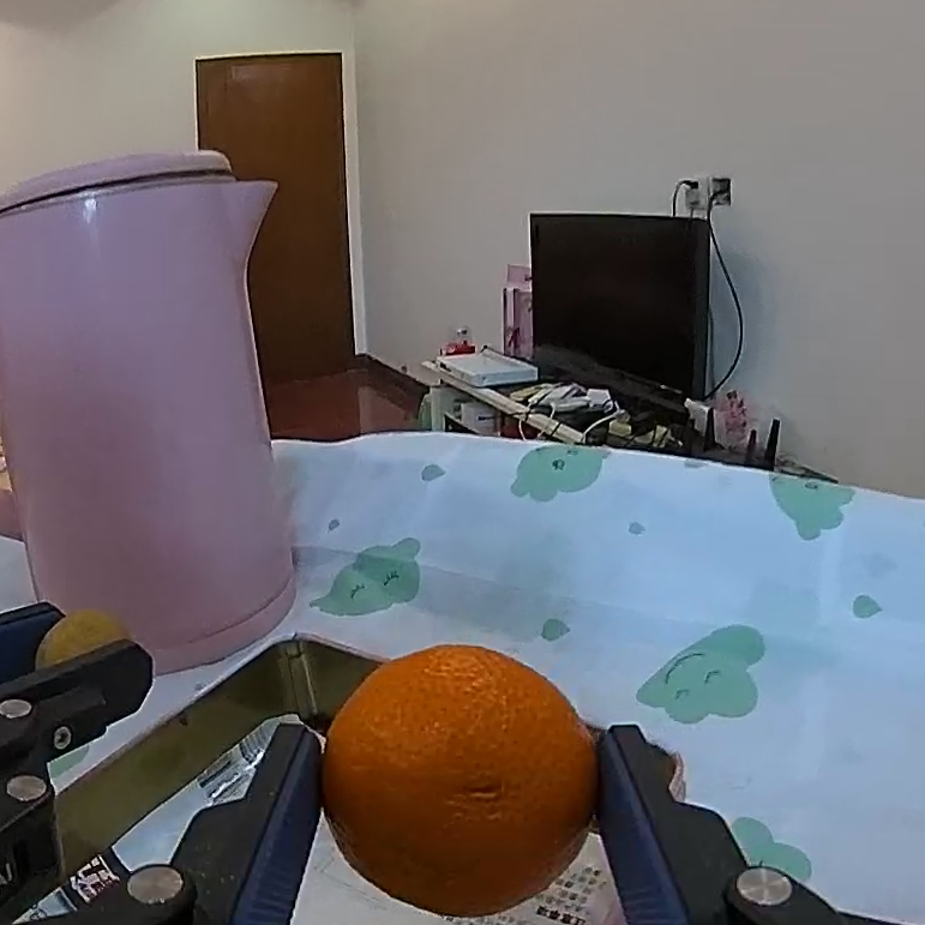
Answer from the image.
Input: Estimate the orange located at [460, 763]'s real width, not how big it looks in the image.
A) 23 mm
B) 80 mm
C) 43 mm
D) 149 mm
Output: C) 43 mm
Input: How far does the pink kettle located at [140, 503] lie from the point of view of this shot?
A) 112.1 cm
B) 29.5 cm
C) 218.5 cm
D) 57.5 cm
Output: B) 29.5 cm
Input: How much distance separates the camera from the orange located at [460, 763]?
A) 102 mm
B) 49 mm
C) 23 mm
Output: A) 102 mm
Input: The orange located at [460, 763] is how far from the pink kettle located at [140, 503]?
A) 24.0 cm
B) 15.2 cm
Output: A) 24.0 cm
